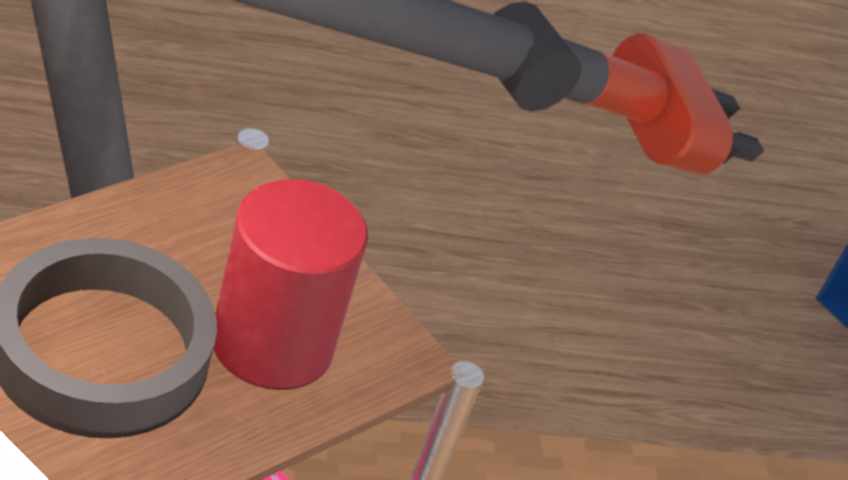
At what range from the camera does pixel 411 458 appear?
1.51 meters

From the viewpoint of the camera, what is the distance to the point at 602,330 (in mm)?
2629

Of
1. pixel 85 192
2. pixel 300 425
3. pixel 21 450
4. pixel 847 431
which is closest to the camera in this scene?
pixel 21 450

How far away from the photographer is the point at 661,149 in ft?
4.37

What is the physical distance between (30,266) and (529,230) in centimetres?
206.0

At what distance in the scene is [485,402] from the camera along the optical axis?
2461 millimetres

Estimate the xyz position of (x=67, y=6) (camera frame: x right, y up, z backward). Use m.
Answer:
(-0.208, 0.136, -0.963)

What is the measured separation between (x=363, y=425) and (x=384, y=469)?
76.7 centimetres

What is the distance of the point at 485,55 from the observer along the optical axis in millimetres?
1183

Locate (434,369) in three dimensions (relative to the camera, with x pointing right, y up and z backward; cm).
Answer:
(0.5, -6.1, -77.3)

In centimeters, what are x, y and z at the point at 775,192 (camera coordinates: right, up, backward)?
(63.5, 8.6, -298.8)

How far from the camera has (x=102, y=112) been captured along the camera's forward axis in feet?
3.40

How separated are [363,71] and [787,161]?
2.637 ft

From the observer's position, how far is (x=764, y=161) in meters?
3.05

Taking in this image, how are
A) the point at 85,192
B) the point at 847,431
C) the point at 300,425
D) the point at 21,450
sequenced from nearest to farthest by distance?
the point at 21,450
the point at 300,425
the point at 85,192
the point at 847,431

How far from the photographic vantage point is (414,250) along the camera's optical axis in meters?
2.66

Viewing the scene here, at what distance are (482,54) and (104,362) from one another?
0.52 meters

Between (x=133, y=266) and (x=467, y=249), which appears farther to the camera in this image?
(x=467, y=249)

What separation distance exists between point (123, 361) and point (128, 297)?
39 millimetres

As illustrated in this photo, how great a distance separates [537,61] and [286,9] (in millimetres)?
228

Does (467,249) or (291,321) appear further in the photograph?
(467,249)

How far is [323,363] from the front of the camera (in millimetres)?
744
